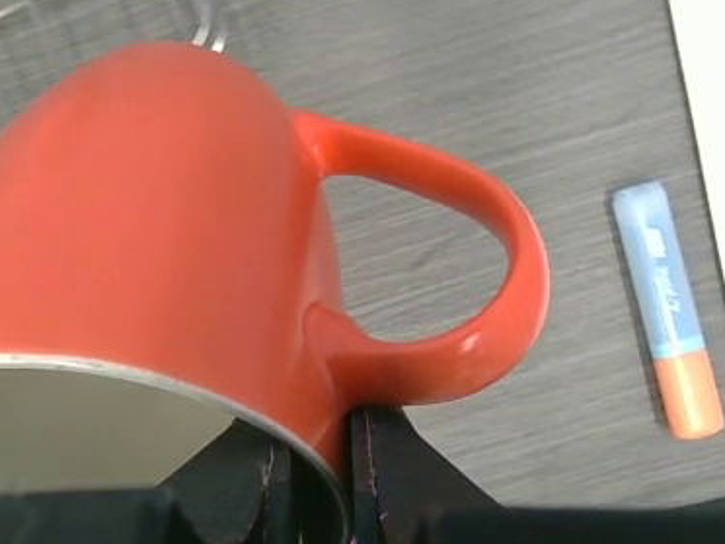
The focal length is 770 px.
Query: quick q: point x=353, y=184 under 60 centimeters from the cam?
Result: Yes.
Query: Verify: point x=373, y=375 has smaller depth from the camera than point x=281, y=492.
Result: No.
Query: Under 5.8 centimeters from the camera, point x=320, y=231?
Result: No.
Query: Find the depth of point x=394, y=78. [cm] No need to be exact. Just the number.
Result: 36
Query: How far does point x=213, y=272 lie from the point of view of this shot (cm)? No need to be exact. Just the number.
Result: 11
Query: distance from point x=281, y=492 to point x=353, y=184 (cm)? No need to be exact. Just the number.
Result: 28
